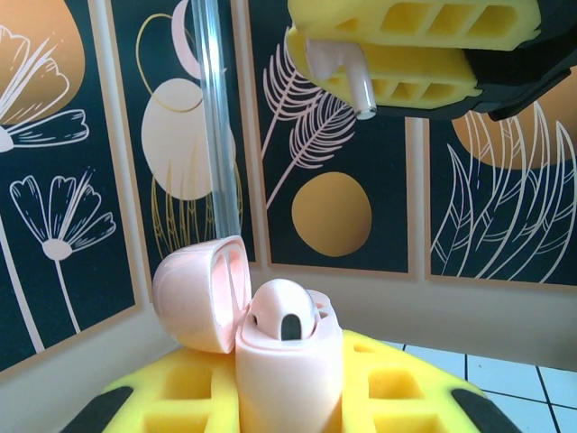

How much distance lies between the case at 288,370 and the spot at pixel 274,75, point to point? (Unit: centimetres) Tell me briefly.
Around 75.9 centimetres, point to point.

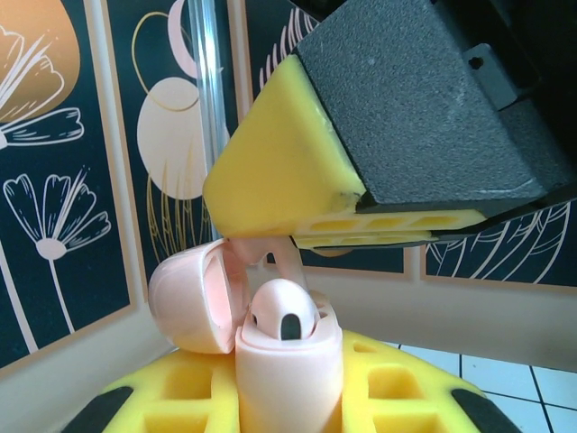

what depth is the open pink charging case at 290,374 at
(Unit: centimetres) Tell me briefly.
5.8 centimetres from the camera.

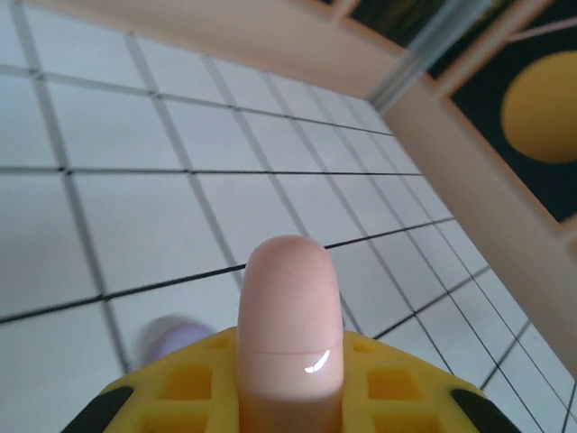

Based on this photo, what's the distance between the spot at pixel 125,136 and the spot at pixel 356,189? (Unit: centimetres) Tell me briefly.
Somewhere around 29.8 centimetres.

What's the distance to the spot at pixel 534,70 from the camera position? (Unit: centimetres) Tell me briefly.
It's roughly 60.3 centimetres from the lens.

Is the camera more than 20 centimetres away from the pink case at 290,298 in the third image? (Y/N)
N.

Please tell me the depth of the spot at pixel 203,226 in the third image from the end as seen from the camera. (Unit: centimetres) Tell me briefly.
Roughly 80.3 centimetres from the viewpoint.

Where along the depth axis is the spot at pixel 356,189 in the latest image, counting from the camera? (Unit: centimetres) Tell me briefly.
Around 48.6 centimetres.

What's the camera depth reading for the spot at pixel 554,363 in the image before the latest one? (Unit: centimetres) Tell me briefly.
I'd say 61.3 centimetres.

